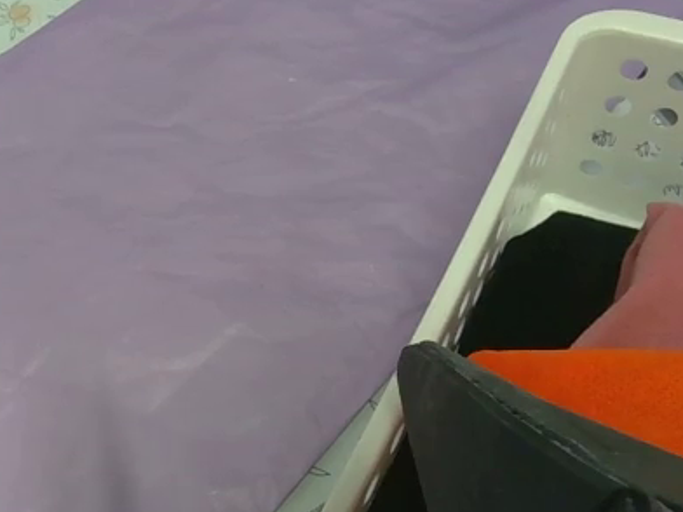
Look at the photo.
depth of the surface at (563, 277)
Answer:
9.5 in
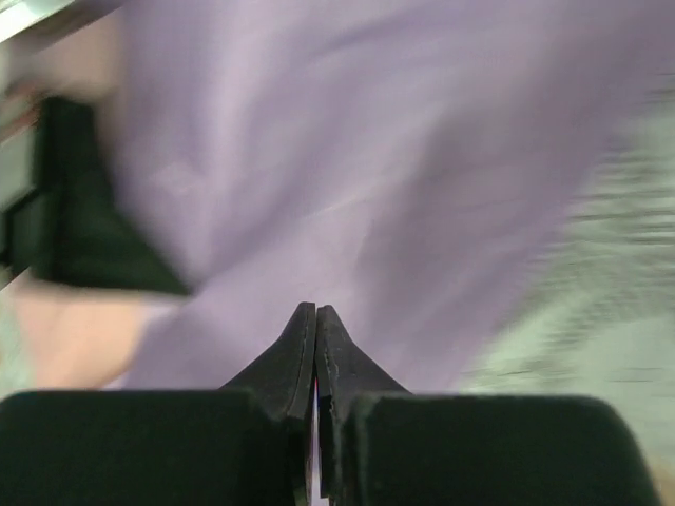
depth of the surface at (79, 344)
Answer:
12.8 in
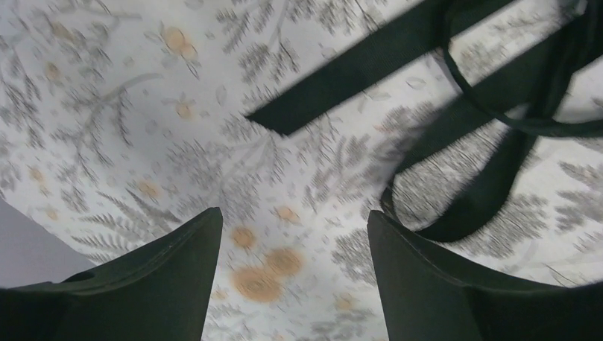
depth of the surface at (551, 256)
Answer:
8.5 in
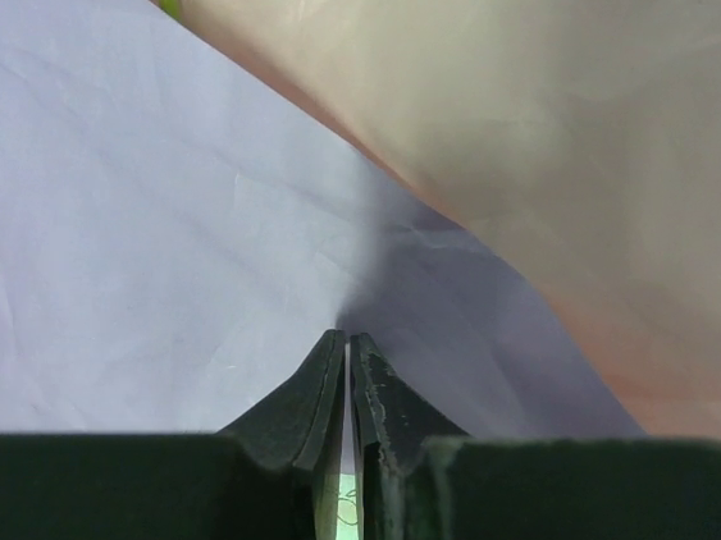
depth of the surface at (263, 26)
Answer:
5.6 in
